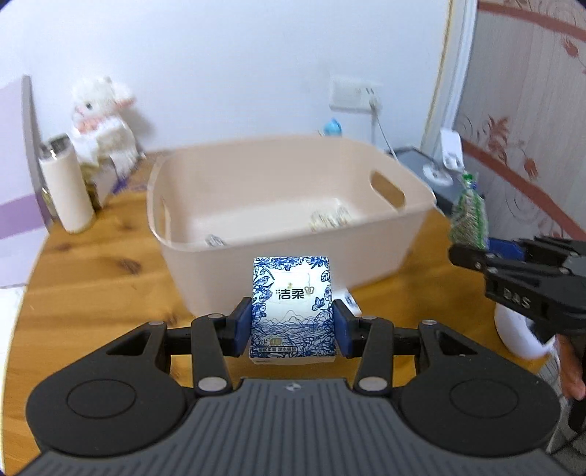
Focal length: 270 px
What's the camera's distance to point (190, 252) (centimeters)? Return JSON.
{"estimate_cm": 18.5}

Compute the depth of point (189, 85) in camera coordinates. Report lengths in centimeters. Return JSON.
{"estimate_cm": 52.7}

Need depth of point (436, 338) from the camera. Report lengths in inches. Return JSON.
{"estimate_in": 3.2}

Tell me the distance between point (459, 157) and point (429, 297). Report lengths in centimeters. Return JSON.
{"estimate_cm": 50.1}

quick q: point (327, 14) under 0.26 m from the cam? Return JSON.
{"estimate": false}

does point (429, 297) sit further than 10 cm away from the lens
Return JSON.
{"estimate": true}

